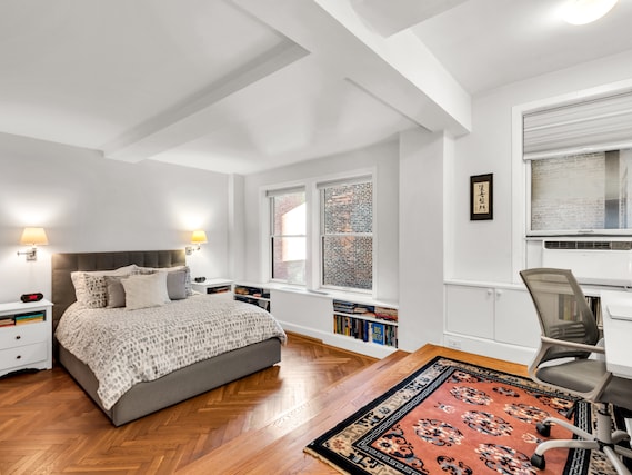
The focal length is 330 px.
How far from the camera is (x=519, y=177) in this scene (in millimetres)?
3003

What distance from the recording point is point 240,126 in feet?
11.0

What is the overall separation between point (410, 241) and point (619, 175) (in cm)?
167

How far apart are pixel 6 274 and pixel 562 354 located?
15.9ft

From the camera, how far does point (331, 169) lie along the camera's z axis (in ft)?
15.0

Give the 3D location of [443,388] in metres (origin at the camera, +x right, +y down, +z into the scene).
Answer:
(0.95, 1.13, 2.53)

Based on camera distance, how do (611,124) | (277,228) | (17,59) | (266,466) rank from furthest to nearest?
(277,228), (611,124), (17,59), (266,466)

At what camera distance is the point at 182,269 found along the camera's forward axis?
4.09 m

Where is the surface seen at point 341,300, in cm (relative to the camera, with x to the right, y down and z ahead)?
(31, 79, 413)

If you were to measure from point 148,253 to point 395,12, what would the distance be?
403 centimetres

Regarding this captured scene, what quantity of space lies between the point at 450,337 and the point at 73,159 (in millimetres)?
4612

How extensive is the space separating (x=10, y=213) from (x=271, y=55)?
11.0 feet

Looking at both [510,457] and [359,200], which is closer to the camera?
[510,457]

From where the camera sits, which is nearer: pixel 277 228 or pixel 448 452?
pixel 448 452

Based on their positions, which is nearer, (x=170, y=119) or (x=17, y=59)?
(x=17, y=59)

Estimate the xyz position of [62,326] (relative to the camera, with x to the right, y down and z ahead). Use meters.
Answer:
(-2.63, 0.92, 3.32)

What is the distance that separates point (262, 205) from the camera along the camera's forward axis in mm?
5409

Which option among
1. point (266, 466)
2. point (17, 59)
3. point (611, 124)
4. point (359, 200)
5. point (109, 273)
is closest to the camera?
point (266, 466)

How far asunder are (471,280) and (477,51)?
1.96 m

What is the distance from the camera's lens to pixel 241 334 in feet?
10.3

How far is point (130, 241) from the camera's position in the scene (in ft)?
14.1

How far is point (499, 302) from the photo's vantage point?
2.97m

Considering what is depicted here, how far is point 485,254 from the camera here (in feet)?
10.5
